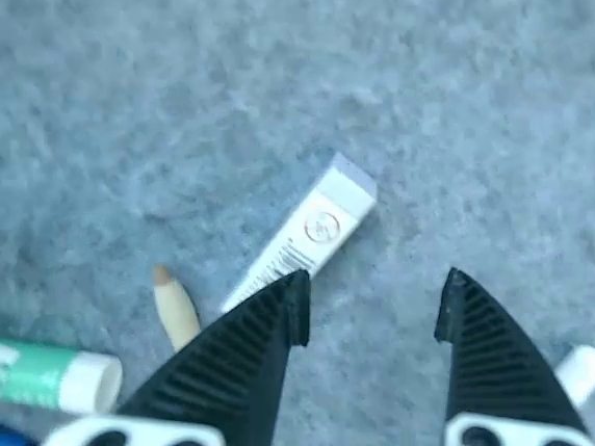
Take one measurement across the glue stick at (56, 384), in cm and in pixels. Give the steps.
Physical size ≈ 2.0 cm
Edge pixels: (53, 408), (63, 347)
Apparent size = √((63 - 53)² + (408 - 347)²) = 62 px
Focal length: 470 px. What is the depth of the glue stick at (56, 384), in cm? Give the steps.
Depth = focal length · physical size / apparent size = 470 · 2.0 / 62 = 15.2 cm
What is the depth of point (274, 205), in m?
0.146
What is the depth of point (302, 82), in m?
0.132
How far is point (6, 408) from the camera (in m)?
0.183
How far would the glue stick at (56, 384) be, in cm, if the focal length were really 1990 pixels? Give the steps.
Depth = focal length · physical size / apparent size = 1990 · 2.0 / 62 = 64.2 cm
